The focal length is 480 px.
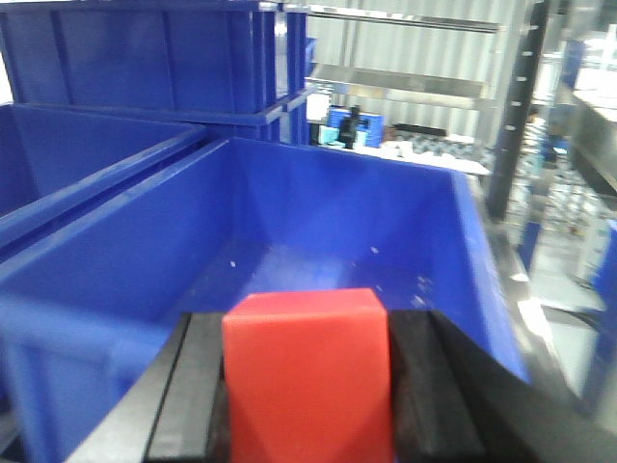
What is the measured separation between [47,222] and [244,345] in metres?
0.40

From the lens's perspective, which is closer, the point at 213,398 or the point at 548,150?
the point at 213,398

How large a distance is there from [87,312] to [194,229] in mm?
209

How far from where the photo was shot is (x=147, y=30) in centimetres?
69.2

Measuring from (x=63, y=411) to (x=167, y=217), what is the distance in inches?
10.09

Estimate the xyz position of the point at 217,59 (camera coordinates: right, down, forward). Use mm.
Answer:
(-128, -222, 683)

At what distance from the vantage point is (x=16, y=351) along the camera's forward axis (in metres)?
0.30

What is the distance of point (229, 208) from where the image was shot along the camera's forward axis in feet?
2.37

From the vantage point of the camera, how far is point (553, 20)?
0.84 metres

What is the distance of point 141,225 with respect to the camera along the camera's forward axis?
48.3 cm

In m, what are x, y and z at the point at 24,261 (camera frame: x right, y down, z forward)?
(-0.206, 0.034, 0.351)

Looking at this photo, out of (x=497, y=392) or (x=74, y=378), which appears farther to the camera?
(x=74, y=378)

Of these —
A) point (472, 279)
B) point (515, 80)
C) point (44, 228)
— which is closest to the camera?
point (472, 279)

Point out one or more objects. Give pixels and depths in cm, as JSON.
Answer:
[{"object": "red block", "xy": [307, 357], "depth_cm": 9.2}]

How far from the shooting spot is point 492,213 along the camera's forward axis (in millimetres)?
953

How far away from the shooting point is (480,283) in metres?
0.38

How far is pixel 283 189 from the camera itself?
706 mm

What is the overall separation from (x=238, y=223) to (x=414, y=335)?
658 mm
